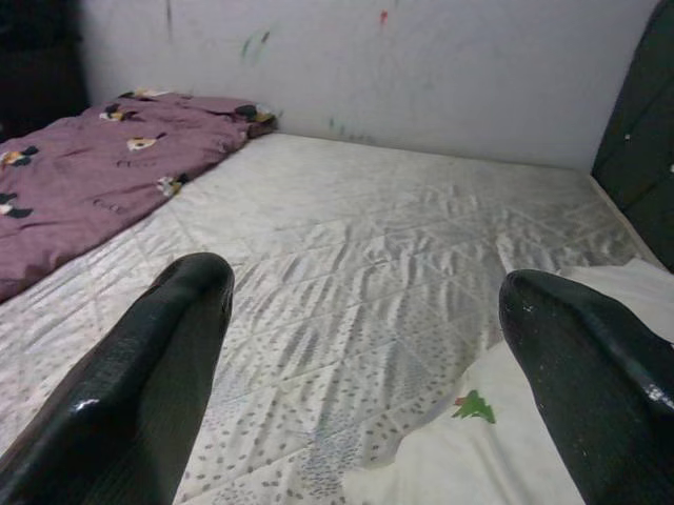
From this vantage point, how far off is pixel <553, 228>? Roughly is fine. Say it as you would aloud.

thirty-nine inches

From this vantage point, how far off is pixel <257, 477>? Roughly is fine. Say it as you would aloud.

eighteen inches

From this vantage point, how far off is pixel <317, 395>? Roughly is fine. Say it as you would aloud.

twenty-two inches

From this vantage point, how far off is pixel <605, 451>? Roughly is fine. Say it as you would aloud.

three inches

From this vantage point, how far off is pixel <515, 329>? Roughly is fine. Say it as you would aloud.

four inches

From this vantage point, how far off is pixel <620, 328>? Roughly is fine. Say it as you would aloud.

three inches

